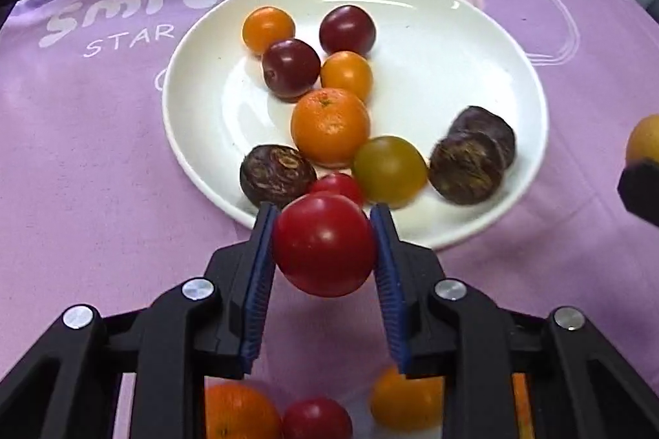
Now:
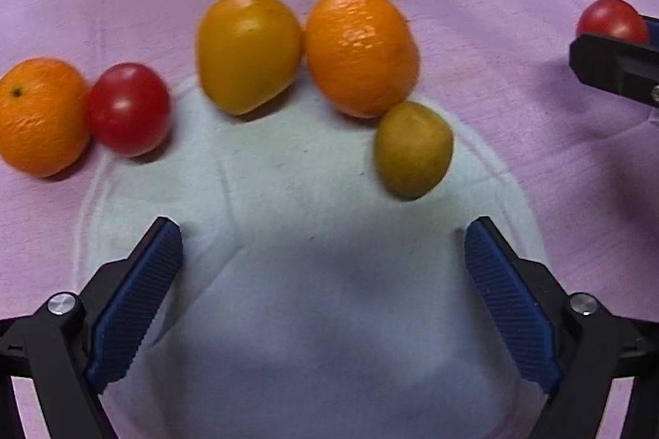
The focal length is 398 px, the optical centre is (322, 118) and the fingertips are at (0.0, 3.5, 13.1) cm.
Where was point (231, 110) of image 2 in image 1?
[398, 428]
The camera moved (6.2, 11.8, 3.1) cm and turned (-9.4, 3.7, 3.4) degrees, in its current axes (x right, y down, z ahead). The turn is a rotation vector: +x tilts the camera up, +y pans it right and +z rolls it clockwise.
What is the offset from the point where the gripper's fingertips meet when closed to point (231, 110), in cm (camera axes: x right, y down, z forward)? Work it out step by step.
Match in image 1: (398, 428)
Lens distortion: too large to triangulate
Depth by eye: about 12.8 cm
Right of the camera = (x - centre x) * depth / focal length = (231 - 322) * 12.8 / 398 = -2.9 cm
Down from the camera = (y - centre y) * depth / focal length = (110 - 118) * 12.8 / 398 = -0.3 cm
Offset = (right, down, depth) - fingertips = (-2.9, -0.3, 12.8) - (0.0, 3.5, 13.1) = (-2.9, -3.8, -0.3) cm
Between the fingers? no
